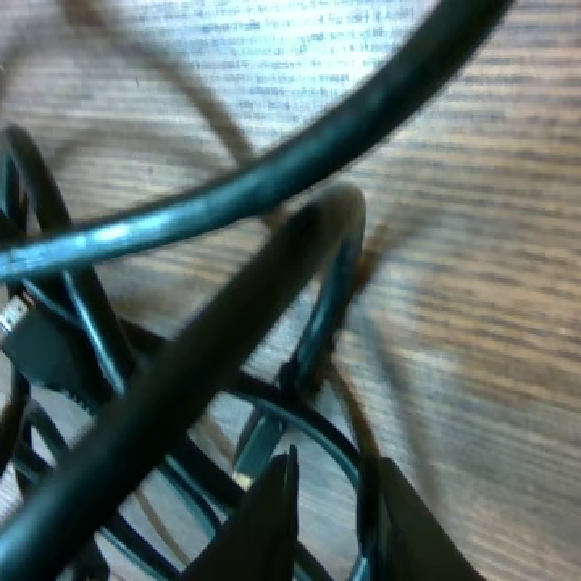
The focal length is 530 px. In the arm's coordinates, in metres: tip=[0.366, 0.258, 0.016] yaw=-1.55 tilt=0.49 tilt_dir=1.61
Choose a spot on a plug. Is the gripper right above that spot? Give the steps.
Plug: at (41, 349)
Where the gripper would land: (388, 404)
Error right in the image: about -0.094 m
Error up in the image: about -0.003 m
Image right, in the arm's axes = (cos(yaw), sin(yaw)) = (cos(-1.55), sin(-1.55)) = (0.021, -1.000)
Image up, in the arm's axes = (-sin(yaw), cos(yaw)) = (1.000, 0.021)
Move = error right * image right + error up * image up = -0.094 * (0.021, -1.000) + (-0.003) * (1.000, 0.021) = (-0.005, 0.094) m
Target = tip + move = (0.366, 0.258) + (-0.005, 0.094) = (0.361, 0.352) m
Length of the move = sqrt((-0.005)^2 + 0.094^2) = 0.094 m
Lined up (within 0.02 m)? 0.094 >= 0.02, so no
